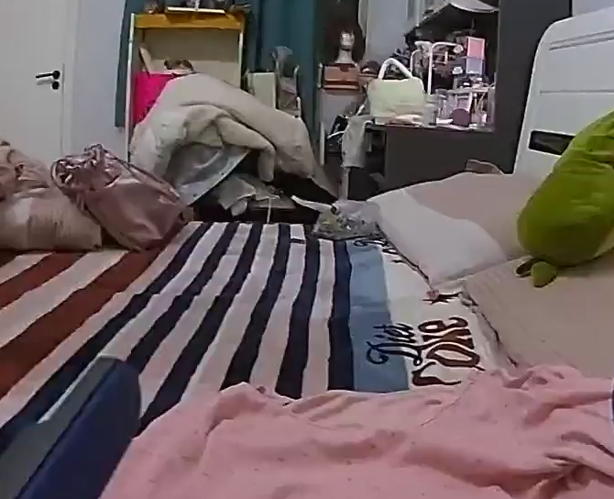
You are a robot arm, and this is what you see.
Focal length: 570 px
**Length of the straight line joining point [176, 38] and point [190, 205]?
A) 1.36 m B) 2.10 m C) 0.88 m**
A)

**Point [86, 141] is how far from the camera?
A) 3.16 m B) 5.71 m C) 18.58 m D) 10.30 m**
A)

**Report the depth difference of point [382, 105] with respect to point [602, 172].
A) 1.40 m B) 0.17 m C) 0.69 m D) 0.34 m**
A)

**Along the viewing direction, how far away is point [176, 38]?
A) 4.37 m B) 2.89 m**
B)

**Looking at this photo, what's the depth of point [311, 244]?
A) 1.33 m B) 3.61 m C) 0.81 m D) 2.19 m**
A)

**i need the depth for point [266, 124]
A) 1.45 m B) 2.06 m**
B)

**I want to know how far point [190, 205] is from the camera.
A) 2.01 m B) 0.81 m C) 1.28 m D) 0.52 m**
A)

